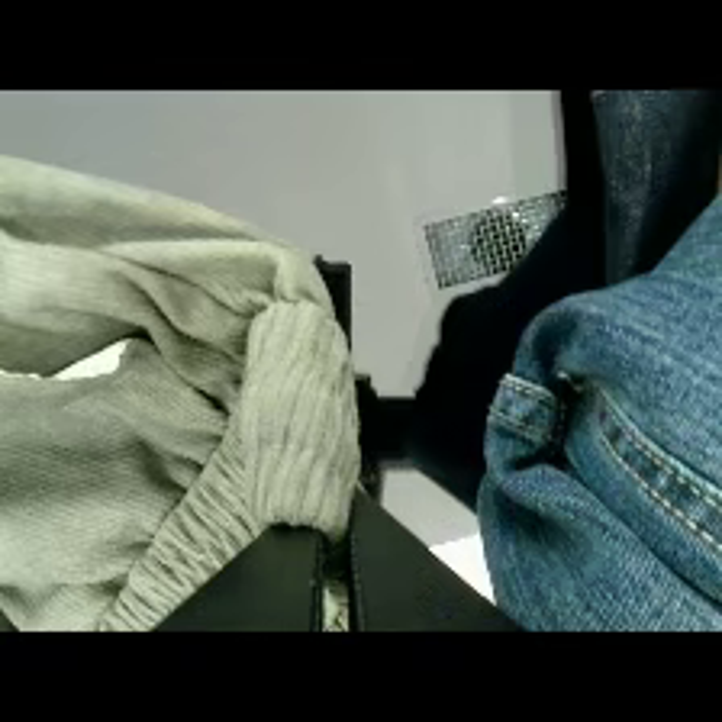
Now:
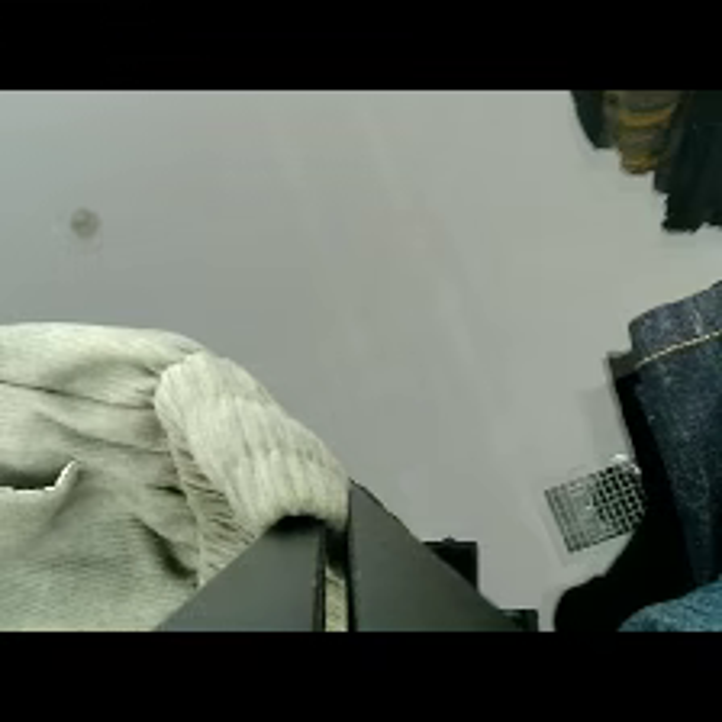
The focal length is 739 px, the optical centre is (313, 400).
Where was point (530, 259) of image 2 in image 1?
out of view
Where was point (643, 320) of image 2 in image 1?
out of view
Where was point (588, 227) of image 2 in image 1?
out of view
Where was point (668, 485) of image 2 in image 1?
[602, 174]
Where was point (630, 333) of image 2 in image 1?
out of view
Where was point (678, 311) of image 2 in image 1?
out of view
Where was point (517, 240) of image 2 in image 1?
out of view
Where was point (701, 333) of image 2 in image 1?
out of view
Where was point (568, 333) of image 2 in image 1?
out of view
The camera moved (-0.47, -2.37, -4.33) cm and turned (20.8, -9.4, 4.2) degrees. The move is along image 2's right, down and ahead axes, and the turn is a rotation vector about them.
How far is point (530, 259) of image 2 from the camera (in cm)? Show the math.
Match in image 1: out of view, so can't triangulate
Estimated depth ≈ 26.8 cm
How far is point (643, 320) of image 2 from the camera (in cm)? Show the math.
Match in image 1: out of view, so can't triangulate
Estimated depth ≈ 26.1 cm
